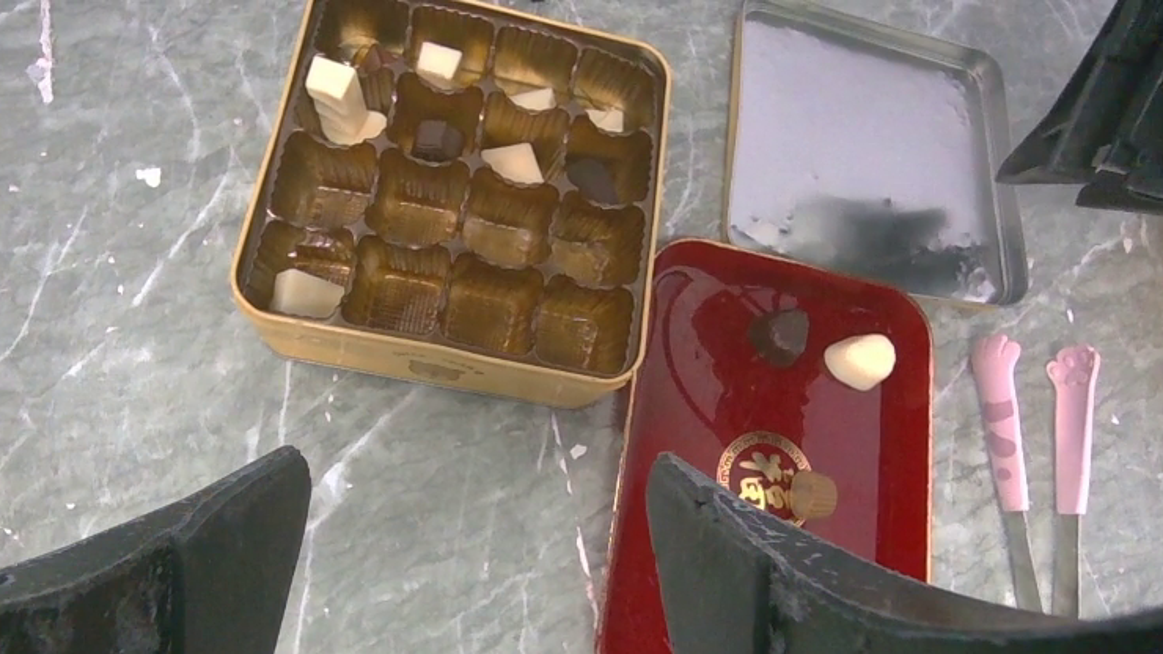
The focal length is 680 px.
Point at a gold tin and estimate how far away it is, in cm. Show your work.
Pixel: (492, 271)
Endpoints: (265, 159), (655, 228)
Size in pixels = √((655 − 265)² + (228 − 159)²) = 396 px
Real size ≈ 18.1 cm
Depth = focal length × real size / size in pixels = 680 × 18.1 / 396 = 31.1 cm
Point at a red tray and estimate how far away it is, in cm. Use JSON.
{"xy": [742, 415], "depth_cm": 36.3}
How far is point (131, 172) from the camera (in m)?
0.343
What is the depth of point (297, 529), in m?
0.140
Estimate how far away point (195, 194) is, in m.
0.346
